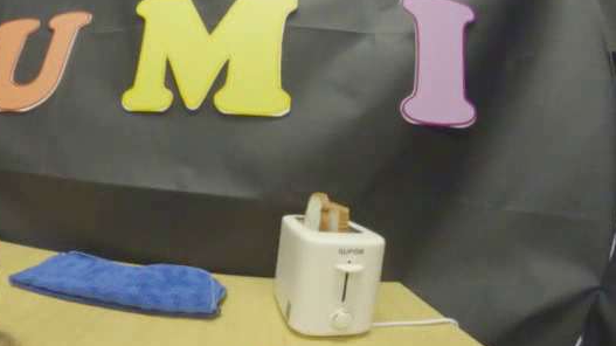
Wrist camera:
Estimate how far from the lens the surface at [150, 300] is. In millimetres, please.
503
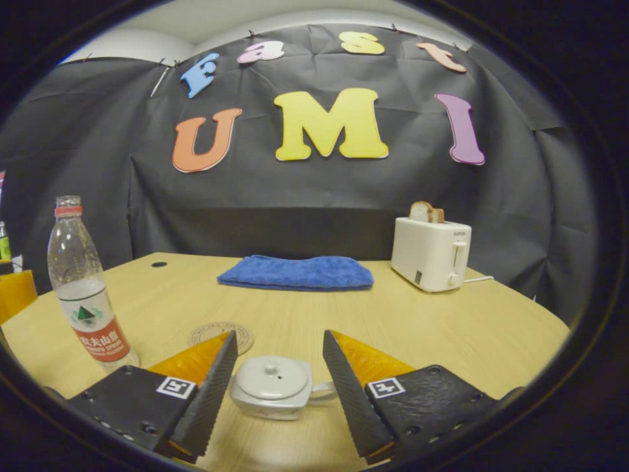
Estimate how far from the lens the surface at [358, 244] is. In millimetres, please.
645
